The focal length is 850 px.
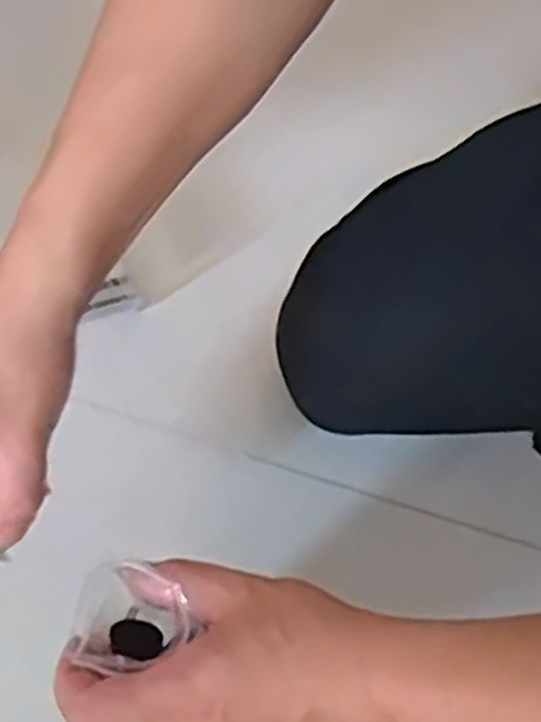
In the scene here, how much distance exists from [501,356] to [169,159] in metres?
0.212

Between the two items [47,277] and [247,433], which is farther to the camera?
[247,433]

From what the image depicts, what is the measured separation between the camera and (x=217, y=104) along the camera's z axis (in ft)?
1.277

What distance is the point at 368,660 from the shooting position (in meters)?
0.324

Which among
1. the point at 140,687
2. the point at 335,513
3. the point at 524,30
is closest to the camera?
the point at 140,687

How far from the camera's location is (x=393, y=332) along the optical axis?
1.611 feet

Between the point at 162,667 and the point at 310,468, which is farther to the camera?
the point at 310,468

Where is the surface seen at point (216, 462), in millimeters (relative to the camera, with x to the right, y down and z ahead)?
(-36, 67, 562)

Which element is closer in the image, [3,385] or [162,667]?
[162,667]

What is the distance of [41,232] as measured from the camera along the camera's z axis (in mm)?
380

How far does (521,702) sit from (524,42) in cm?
67.6

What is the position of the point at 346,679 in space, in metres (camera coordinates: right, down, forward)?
(0.028, 0.121, 0.325)

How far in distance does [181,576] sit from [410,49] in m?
0.584

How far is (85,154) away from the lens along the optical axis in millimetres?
376

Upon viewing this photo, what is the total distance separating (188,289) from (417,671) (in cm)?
38.1

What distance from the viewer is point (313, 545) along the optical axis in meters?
0.540

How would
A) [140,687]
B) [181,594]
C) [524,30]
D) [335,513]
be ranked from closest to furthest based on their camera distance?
[140,687] → [181,594] → [335,513] → [524,30]

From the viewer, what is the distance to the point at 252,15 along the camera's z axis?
375 millimetres

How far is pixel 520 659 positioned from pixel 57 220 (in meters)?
0.259

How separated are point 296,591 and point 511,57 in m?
0.627

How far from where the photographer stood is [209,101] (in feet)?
1.262

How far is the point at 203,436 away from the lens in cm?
57.1

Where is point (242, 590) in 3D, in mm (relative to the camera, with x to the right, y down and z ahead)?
(-12, 96, 357)
